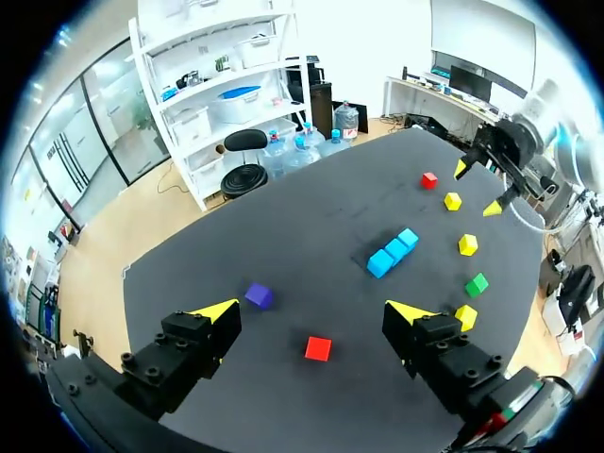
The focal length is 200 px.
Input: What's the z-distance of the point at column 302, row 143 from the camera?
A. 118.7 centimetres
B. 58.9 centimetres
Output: A. 118.7 centimetres
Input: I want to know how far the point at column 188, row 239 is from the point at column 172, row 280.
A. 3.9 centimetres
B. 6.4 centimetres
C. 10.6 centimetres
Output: C. 10.6 centimetres
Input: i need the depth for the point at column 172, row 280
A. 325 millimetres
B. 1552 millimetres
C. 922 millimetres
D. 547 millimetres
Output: A. 325 millimetres
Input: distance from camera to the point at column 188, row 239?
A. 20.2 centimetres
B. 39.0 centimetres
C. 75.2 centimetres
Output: B. 39.0 centimetres
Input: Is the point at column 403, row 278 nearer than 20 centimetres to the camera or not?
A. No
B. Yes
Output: A. No
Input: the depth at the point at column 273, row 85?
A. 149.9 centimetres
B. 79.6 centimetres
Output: A. 149.9 centimetres
